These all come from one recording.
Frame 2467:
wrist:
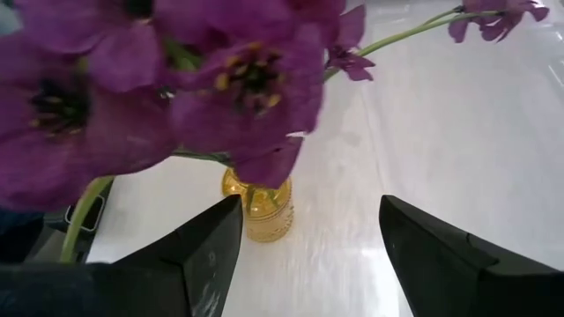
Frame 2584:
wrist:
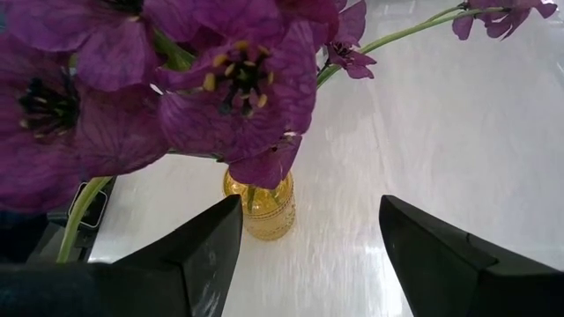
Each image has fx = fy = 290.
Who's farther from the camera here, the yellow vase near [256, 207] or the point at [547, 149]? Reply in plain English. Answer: The point at [547, 149].
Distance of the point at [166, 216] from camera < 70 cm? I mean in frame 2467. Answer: Yes
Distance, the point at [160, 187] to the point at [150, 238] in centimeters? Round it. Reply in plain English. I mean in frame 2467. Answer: Close to 6 cm.
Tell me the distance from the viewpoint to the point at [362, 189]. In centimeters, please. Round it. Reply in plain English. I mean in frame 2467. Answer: Looks like 34 cm.
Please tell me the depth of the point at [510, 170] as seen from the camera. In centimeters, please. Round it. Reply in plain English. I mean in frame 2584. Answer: Maybe 33 cm.
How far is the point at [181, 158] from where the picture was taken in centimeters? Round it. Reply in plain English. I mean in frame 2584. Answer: Depth: 38 cm.
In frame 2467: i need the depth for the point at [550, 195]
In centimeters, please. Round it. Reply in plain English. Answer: I'd say 32 cm.
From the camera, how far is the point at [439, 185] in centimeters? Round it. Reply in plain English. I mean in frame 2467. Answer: It's about 34 cm away.
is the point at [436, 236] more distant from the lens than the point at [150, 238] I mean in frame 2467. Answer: No
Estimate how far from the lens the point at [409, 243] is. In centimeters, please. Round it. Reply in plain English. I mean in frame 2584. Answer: Somewhere near 8 cm.
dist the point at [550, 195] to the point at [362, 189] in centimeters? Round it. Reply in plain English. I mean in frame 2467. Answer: Best guess: 21 cm.
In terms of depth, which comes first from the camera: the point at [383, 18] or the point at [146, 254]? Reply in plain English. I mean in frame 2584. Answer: Pretty sure it's the point at [146, 254].
